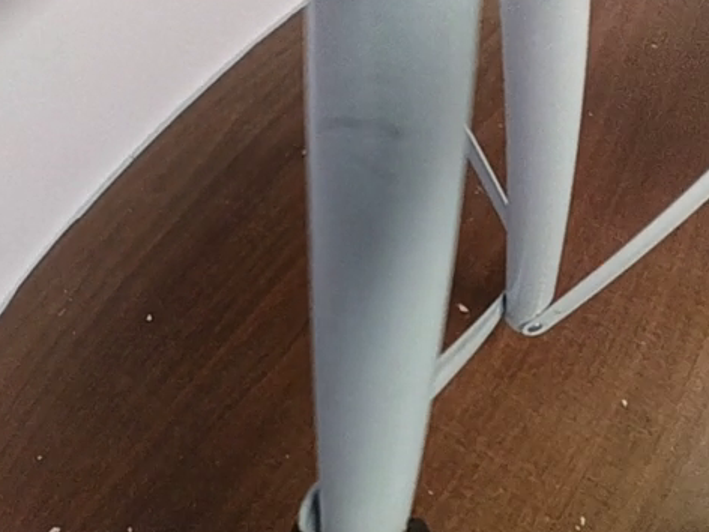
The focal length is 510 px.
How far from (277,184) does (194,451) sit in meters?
0.17

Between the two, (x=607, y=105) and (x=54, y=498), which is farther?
(x=607, y=105)

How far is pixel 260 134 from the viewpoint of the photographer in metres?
0.35

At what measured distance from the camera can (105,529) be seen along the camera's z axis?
0.21 m

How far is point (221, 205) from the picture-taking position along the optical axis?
31.9 centimetres

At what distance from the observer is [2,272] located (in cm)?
33.7

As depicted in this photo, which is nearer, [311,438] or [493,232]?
[311,438]

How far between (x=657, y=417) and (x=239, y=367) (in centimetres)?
20.2

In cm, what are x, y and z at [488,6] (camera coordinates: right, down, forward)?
(11.1, -21.6, 37.4)

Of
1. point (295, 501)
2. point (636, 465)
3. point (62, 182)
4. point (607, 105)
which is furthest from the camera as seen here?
point (62, 182)

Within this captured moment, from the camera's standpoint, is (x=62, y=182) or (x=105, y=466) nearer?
(x=105, y=466)

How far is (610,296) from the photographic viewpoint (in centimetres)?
22.3

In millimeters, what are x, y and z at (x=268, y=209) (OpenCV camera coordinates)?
(-53, -35, 305)

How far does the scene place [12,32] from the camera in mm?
281

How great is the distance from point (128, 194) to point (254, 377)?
195 mm

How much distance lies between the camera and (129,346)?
274 mm

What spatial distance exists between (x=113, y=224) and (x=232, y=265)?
0.12m

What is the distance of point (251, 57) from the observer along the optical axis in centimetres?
41.6

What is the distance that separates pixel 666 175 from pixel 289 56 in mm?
304

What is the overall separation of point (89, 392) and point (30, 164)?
19.3 centimetres

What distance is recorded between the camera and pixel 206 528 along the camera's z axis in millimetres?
207

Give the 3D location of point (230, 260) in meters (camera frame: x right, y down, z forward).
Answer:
(-0.072, -0.003, 0.290)

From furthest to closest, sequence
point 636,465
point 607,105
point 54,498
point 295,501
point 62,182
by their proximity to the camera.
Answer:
point 62,182
point 607,105
point 54,498
point 295,501
point 636,465
